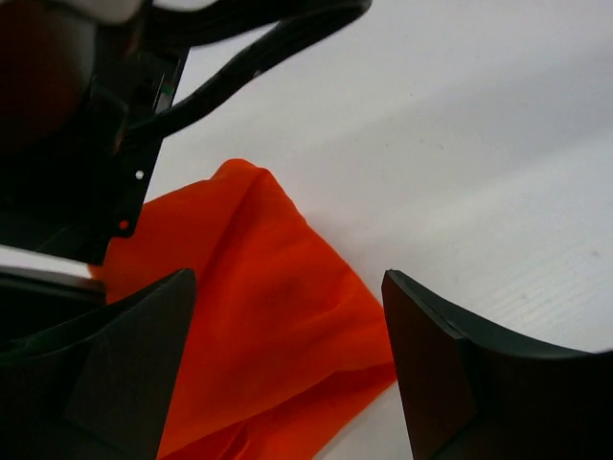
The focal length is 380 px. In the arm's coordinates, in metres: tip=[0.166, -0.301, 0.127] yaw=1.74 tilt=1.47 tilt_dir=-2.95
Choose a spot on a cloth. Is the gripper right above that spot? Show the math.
Cloth: at (288, 354)
Going straight down, the gripper lands at: (317, 340)
Error right in the picture ~ -0.016 m
Error up in the picture ~ -0.008 m
Picture right, in the arm's axes = (cos(yaw), sin(yaw)) = (cos(1.74), sin(1.74)) = (-0.168, 0.986)
Picture up, in the arm's axes = (-sin(yaw), cos(yaw)) = (-0.986, -0.168)
Move = error right * picture right + error up * picture up = -0.016 * (-0.168, 0.986) + (-0.008) * (-0.986, -0.168) = (0.011, -0.014) m
New position = tip + move = (0.166, -0.301) + (0.011, -0.014) = (0.177, -0.315) m
Distance to move = sqrt(0.011**2 + (-0.014)**2) = 0.018 m
Lined up (within 0.02 m)? 0.018 < 0.02, so yes
